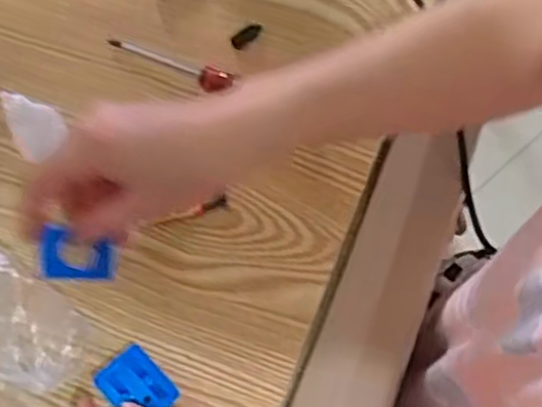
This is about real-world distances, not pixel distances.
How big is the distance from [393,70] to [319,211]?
5.14 inches

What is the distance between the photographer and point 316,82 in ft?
1.311

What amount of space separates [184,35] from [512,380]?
0.328 meters

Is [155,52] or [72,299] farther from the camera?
[155,52]

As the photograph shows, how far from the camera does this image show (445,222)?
62.2 cm

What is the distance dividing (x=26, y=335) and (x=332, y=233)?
207mm

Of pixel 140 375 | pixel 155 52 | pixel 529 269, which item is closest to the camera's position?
pixel 529 269

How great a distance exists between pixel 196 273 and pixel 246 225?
4.6cm

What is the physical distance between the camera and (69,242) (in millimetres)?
426

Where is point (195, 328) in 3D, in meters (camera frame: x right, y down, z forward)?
(-0.048, 0.081, 0.484)

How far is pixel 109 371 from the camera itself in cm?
46.3

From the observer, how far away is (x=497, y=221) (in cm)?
91.0

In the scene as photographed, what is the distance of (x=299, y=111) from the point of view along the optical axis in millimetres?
399

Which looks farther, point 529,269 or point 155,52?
point 155,52

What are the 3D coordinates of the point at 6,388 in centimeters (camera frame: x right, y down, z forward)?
(-16.5, 11.6, 47.5)

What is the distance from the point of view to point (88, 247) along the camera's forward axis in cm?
43.0

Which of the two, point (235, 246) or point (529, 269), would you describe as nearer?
point (529, 269)

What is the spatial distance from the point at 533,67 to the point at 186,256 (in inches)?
9.68

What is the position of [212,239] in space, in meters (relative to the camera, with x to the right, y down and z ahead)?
(-0.039, 0.024, 0.502)

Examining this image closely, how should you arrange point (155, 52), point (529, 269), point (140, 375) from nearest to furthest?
point (529, 269) → point (140, 375) → point (155, 52)

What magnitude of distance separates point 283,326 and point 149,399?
3.73 inches

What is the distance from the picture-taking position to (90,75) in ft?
1.790

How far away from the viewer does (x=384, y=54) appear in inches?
15.85
